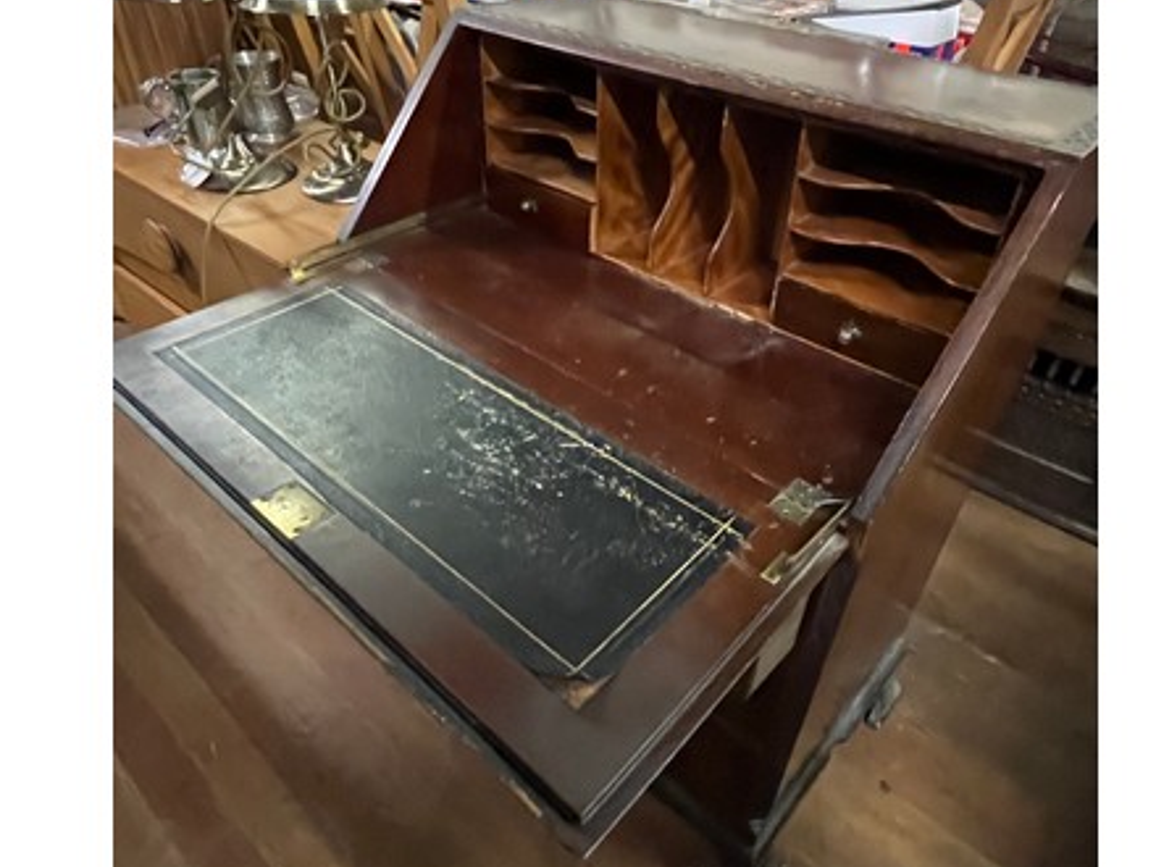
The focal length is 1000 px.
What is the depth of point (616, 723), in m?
0.794
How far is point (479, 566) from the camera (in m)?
0.913
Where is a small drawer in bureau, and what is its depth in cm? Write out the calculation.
Position in the image: (855, 329)
Edges: (776, 298), (933, 363)
Apparent size = sqrt((933 - 776)^2 + (363 - 298)^2) = 170 px
True size ≈ 19.1 cm
Depth = focal length * true size / apparent size = 1000 * 19.1 / 170 = 112.4 cm
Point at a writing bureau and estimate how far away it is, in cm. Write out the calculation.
Position in the image: (644, 392)
Edges: (345, 621), (1062, 85)
Apparent size = sqrt((1062 - 345)^2 + (621 - 85)^2) = 895 px
True size ≈ 96.0 cm
Depth = focal length * true size / apparent size = 1000 * 96.0 / 895 = 107.3 cm
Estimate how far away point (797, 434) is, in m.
1.053
